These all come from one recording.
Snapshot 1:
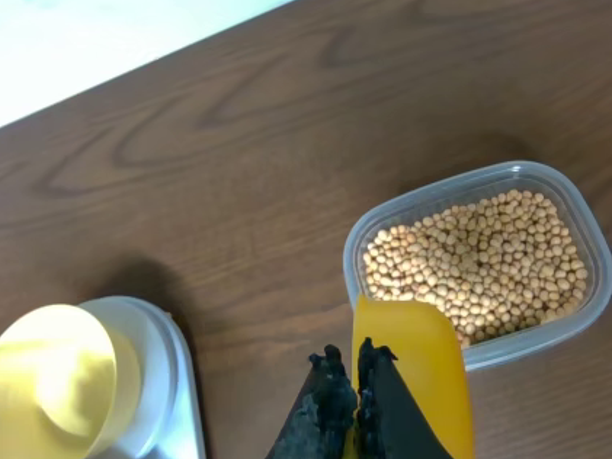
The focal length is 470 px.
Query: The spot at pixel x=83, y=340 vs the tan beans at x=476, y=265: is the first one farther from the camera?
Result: yes
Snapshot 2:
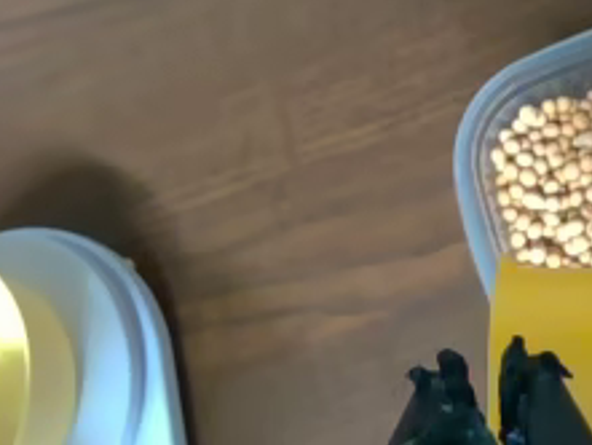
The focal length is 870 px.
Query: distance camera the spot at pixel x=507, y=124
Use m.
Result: 0.318
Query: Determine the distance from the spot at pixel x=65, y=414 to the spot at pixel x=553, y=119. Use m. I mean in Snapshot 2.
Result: 0.223
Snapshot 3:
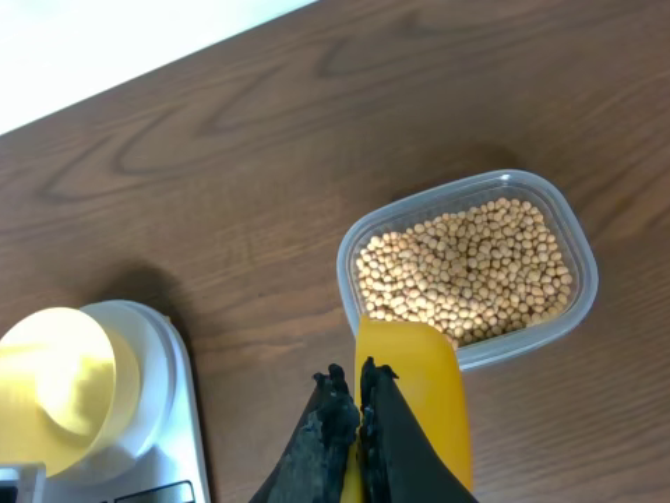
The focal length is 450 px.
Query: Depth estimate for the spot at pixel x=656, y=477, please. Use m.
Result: 0.295
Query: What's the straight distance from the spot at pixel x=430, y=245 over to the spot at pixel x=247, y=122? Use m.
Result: 0.244
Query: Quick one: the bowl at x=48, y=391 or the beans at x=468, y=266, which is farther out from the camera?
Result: bowl
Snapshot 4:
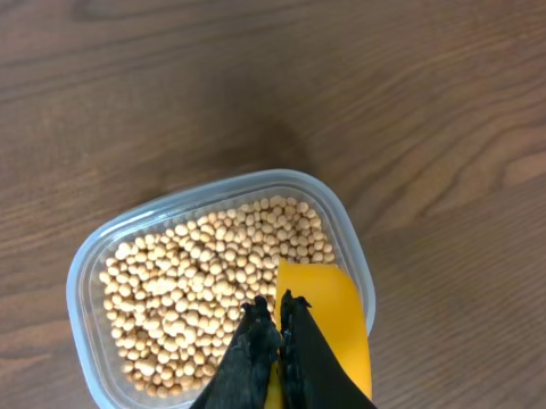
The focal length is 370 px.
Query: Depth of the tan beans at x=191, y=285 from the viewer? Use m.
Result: 0.216
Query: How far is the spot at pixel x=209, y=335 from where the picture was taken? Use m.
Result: 0.212
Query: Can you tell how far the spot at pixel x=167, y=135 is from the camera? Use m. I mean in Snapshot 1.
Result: 0.495
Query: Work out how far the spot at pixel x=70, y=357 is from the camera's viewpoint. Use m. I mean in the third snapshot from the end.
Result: 0.384
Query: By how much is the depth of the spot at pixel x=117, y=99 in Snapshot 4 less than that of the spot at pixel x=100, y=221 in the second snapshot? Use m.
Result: 0.159
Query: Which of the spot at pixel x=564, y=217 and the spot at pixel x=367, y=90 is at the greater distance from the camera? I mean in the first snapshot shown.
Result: spot at pixel x=367, y=90
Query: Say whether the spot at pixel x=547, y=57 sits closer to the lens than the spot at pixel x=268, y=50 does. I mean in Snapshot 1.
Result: yes
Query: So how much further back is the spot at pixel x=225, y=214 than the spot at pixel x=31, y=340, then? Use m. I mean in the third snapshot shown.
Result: 0.079
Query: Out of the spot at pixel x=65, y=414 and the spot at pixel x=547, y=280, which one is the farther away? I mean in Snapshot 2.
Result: spot at pixel x=65, y=414
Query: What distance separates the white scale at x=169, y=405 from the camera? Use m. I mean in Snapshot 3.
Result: 0.359
